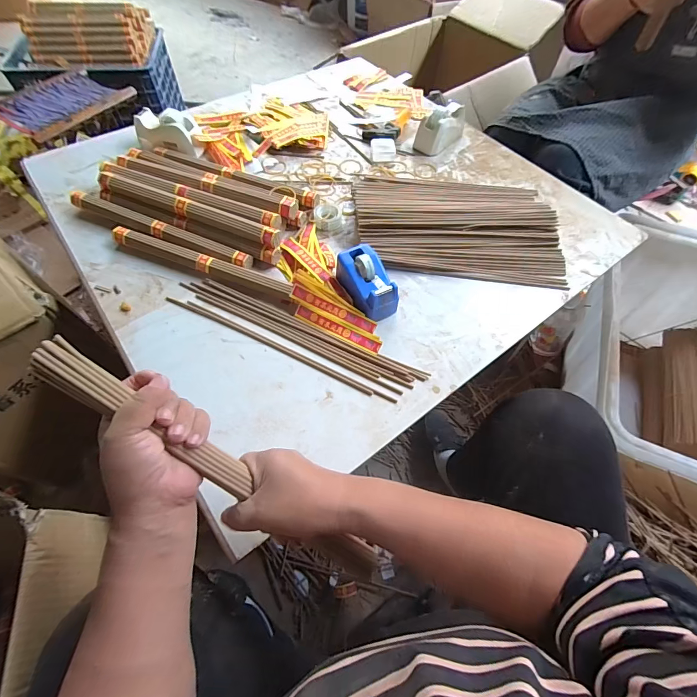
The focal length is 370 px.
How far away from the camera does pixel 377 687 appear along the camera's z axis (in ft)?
0.694

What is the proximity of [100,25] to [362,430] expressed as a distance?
151.9cm

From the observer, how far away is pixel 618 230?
0.617m

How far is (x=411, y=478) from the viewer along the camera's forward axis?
0.824 m

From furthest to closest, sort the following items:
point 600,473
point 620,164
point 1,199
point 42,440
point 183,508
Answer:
point 1,199, point 620,164, point 42,440, point 600,473, point 183,508

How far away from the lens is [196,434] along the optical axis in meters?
0.286

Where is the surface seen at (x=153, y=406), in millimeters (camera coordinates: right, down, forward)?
(-147, 44, 275)

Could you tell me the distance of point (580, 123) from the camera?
0.722 m

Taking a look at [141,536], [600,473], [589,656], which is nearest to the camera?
[589,656]

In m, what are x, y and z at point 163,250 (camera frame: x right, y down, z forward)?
(-0.273, -0.145, 0.540)

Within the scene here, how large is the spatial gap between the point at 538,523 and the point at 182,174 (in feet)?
2.201

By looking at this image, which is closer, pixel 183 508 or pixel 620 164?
pixel 183 508

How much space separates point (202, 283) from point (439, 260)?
355 millimetres

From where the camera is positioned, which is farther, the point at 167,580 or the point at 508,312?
the point at 508,312

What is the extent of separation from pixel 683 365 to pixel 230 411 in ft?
3.285

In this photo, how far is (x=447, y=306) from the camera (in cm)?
52.7

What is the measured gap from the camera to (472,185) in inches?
26.17

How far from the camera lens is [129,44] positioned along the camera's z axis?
1166 mm

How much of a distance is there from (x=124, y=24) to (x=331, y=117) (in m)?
0.936

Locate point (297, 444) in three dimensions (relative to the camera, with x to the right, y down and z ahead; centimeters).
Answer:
(-5.9, 11.0, 41.9)

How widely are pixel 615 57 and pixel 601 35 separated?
65 mm

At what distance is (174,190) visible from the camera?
564mm
